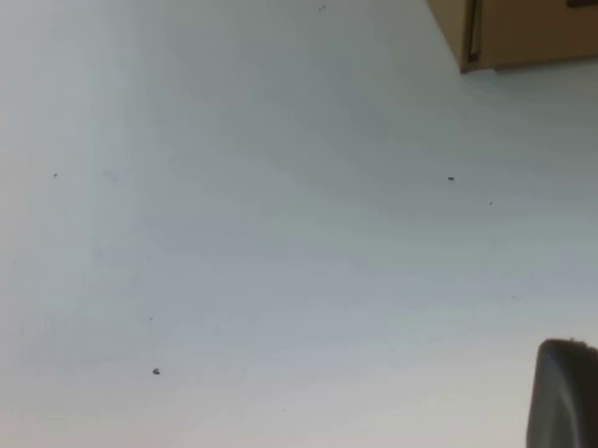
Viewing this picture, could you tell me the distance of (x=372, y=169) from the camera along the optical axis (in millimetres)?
415

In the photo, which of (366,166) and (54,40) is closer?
(366,166)

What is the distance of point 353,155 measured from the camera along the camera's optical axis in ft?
1.401

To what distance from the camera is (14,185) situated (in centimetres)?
44.2

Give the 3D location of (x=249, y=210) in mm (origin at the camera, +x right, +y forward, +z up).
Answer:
(-26, 399, 7)

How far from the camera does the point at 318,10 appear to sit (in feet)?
1.896

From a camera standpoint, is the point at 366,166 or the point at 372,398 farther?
the point at 366,166

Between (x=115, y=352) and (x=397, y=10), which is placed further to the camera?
(x=397, y=10)

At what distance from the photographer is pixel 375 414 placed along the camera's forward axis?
0.297 metres

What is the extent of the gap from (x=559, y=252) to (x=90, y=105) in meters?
0.313

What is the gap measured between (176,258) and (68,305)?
55mm

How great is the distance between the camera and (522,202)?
37.9 centimetres

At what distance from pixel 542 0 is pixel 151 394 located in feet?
1.021

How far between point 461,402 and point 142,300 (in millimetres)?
154

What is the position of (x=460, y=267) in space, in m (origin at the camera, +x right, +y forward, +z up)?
(0.075, 0.350, -0.020)

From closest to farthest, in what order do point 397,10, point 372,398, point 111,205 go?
point 372,398, point 111,205, point 397,10

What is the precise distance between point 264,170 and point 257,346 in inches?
5.00

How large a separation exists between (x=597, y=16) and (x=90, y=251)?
319 mm

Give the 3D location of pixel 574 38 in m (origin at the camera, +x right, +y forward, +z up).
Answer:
(0.166, 0.459, 0.112)

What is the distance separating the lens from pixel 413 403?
299mm

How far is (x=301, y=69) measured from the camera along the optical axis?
51.0 cm

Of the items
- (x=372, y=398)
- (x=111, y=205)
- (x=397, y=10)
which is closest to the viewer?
(x=372, y=398)

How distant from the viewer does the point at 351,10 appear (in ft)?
1.876
